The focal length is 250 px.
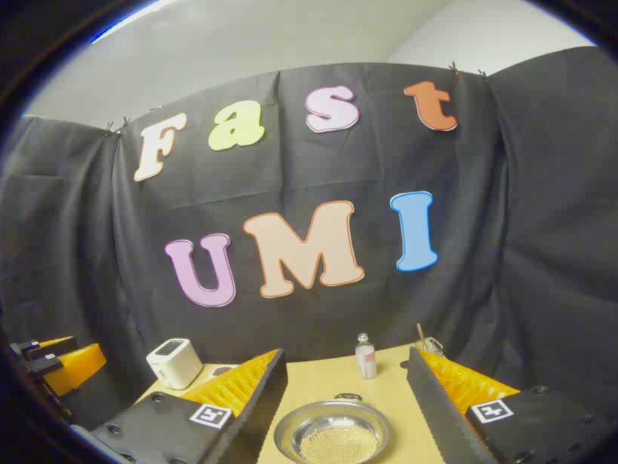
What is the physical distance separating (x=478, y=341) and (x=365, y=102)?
4.050ft

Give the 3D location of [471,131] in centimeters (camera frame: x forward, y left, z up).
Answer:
(72.1, -61.6, 47.8)

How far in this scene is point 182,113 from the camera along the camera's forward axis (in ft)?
2.570

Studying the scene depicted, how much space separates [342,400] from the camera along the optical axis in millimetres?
482

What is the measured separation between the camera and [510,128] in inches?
24.28

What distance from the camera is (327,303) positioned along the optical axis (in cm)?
81.6

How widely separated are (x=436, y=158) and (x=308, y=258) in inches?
24.14

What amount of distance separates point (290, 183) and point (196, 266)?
1.564ft

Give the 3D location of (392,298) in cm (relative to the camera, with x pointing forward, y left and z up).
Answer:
(81.2, -30.2, -27.6)

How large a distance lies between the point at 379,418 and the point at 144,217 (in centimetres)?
107.5

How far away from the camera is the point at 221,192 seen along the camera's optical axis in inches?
31.20

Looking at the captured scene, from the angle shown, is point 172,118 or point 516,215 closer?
point 516,215

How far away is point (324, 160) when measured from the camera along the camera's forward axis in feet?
2.508

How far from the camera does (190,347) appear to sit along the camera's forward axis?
31.86 inches

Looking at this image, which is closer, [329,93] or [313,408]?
[313,408]

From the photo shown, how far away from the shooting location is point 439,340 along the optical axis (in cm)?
81.4

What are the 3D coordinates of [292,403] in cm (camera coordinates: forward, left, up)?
(57.6, 7.8, -59.8)

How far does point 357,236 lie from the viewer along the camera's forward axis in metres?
0.787

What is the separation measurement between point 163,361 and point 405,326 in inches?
36.95

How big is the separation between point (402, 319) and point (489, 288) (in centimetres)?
42.2
